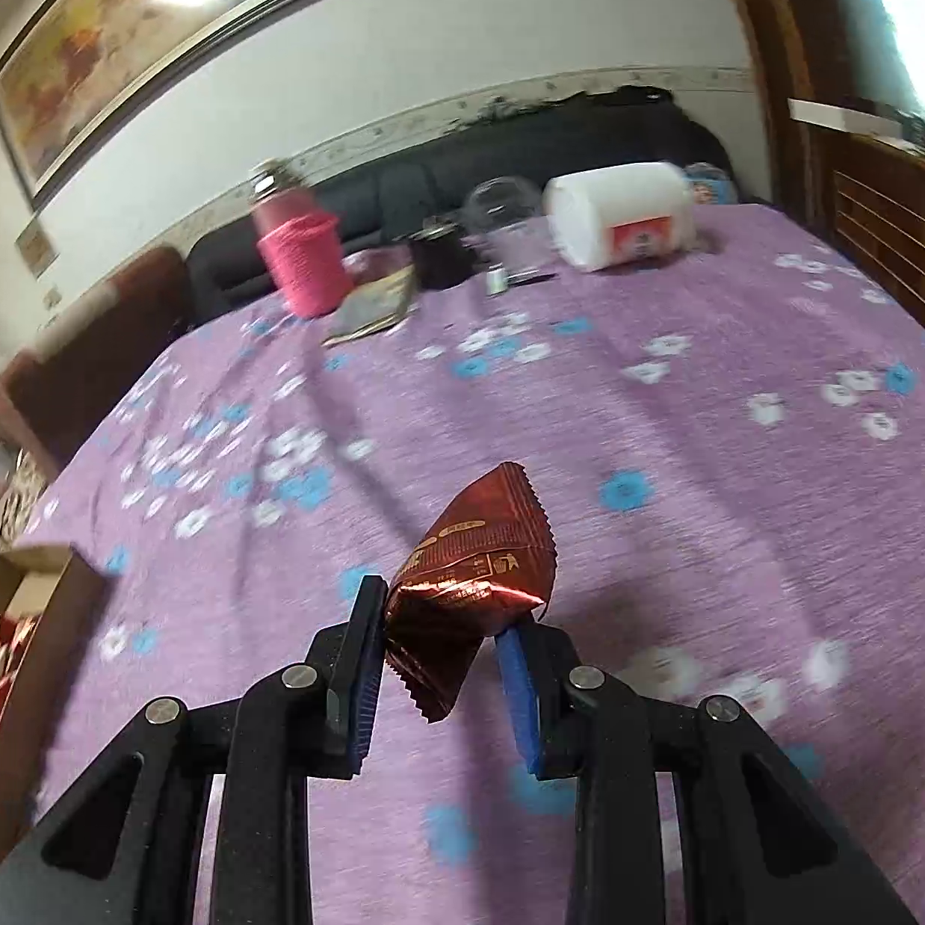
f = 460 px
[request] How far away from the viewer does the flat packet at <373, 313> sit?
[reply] around 15.8 inches
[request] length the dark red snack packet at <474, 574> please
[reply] around 2.1 inches
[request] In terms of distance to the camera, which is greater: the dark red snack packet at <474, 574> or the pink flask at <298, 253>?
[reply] the pink flask
